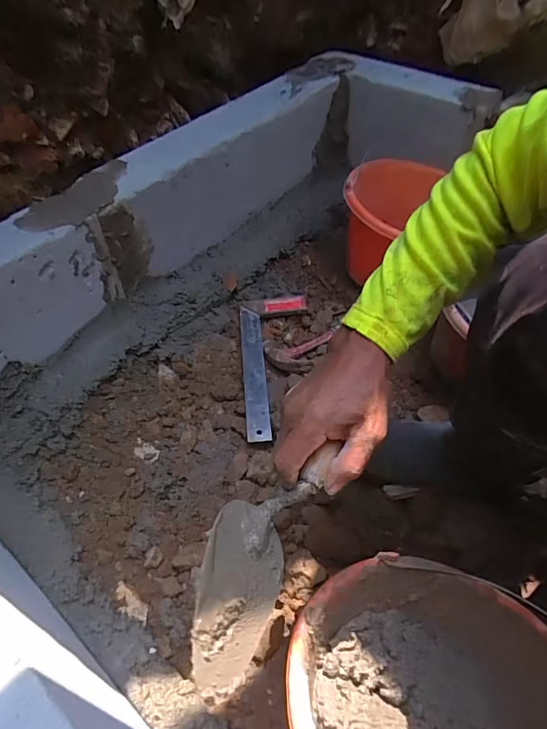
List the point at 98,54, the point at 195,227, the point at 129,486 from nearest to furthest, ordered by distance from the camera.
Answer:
1. the point at 129,486
2. the point at 98,54
3. the point at 195,227

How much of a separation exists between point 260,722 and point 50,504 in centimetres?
37.1

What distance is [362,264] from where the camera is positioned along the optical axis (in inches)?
32.75

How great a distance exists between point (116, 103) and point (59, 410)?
0.506 metres

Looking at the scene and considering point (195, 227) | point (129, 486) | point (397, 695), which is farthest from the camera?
point (195, 227)

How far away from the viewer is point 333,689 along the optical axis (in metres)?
0.350

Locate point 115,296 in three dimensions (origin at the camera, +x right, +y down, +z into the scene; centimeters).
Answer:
(-26.8, -11.1, 71.2)

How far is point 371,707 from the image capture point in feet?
1.143

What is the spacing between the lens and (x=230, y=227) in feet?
2.878

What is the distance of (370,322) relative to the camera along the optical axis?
1.159ft

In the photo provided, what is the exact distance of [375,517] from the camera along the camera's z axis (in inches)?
22.34

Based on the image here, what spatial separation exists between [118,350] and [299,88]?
2.061ft

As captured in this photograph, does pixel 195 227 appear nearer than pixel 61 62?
No

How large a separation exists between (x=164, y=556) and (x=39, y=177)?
0.585 m

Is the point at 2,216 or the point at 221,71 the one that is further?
the point at 221,71

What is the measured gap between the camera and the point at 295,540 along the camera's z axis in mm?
545

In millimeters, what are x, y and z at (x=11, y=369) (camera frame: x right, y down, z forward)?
(-385, 10, 607)

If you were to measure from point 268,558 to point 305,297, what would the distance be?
1.949 feet

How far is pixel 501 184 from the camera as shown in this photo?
0.330m

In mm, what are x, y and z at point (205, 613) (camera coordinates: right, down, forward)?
(-43, 156, 250)

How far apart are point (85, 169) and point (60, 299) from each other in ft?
0.745

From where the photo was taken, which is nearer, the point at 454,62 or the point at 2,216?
the point at 2,216

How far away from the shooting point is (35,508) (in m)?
0.535
